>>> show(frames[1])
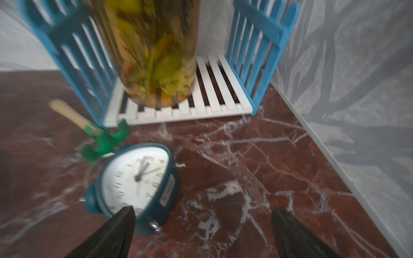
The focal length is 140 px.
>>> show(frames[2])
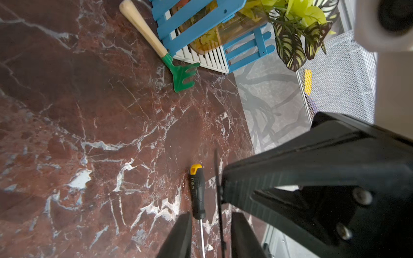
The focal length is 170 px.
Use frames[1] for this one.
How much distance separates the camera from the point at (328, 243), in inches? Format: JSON {"value_in": 6.9}
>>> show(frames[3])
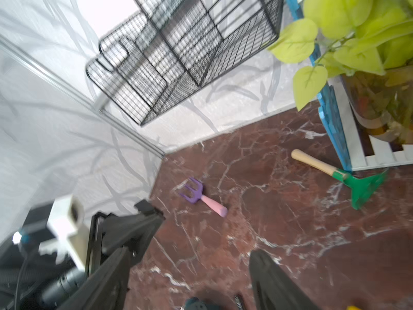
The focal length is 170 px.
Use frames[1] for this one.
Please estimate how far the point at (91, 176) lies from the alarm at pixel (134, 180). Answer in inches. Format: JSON {"value_in": 3.7}
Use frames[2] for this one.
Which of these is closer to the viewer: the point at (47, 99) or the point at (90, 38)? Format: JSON {"value": "point at (47, 99)"}
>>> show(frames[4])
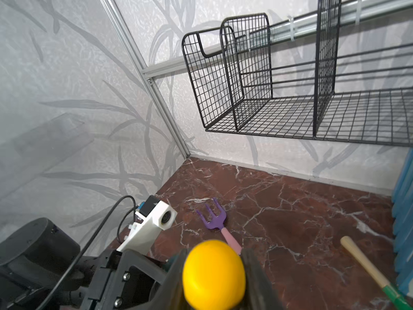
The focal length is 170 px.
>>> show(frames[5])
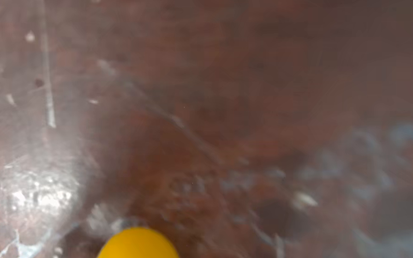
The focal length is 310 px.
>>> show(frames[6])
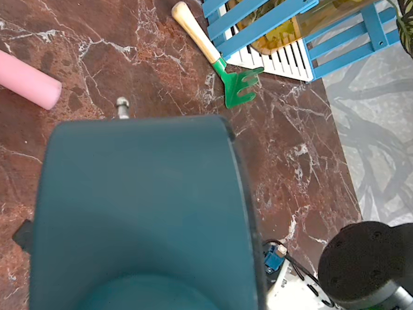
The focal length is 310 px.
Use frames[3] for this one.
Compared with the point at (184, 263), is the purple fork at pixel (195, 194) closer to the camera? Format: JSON {"value": false}
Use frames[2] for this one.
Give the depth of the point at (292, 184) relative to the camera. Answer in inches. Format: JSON {"value_in": 3.1}
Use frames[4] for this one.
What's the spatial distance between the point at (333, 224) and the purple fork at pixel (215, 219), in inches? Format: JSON {"value_in": 12.1}
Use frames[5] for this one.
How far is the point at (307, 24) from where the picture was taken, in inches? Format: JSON {"value_in": 3.1}
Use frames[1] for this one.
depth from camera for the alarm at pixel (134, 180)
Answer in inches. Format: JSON {"value_in": 6.7}
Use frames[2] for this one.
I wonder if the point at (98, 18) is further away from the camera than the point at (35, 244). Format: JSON {"value": true}
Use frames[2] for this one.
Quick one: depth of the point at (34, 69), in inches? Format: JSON {"value_in": 6.4}
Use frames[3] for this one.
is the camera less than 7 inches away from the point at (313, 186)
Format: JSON {"value": false}
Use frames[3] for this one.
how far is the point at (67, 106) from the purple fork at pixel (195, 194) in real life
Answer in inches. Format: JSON {"value_in": 25.0}
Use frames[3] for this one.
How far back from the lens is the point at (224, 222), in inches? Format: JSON {"value_in": 18.8}
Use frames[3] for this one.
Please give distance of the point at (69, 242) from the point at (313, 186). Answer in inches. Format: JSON {"value_in": 16.8}
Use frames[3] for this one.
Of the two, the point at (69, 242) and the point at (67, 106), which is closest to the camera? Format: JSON {"value": "point at (69, 242)"}
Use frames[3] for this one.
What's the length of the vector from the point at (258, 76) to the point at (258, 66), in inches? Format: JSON {"value_in": 1.1}
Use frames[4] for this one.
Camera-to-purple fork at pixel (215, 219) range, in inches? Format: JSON {"value_in": 20.8}
